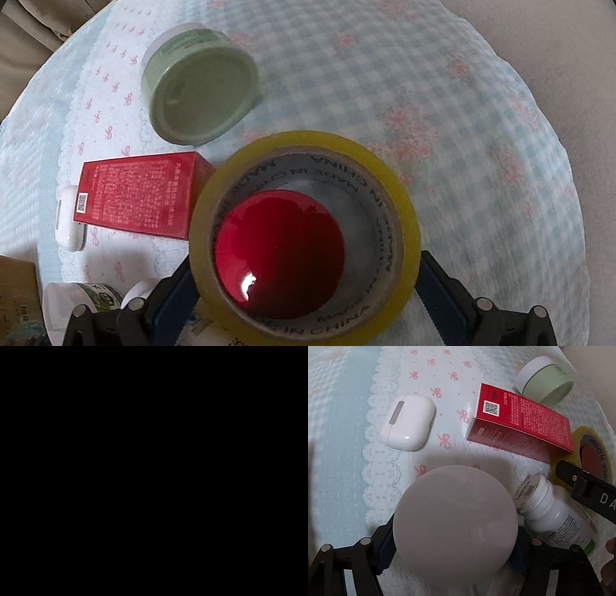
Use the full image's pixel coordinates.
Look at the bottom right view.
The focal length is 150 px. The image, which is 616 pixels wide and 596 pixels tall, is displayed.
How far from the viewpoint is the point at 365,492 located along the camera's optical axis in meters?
0.099

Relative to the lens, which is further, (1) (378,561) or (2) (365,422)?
(2) (365,422)

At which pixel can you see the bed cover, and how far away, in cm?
(342, 404), 11.6 cm

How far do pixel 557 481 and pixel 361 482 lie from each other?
0.180 meters

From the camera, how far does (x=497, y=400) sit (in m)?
0.109

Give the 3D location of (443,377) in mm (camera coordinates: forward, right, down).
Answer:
(145, -19, -106)

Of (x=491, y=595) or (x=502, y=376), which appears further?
(x=502, y=376)

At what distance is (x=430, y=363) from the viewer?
15.1 centimetres

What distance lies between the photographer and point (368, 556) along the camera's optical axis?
0.060 m

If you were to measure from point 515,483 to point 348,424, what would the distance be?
0.168 metres

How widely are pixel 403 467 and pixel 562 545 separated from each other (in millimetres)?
148

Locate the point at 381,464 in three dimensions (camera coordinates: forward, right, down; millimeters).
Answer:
(108, -64, -6)

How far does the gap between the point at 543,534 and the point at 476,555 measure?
0.069 meters

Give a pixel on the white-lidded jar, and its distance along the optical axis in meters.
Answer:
(455, 525), 0.074 meters

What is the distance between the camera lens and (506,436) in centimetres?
11.5

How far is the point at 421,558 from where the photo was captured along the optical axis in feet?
0.220

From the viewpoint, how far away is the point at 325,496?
9.0 centimetres

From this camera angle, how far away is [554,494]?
4.02 inches
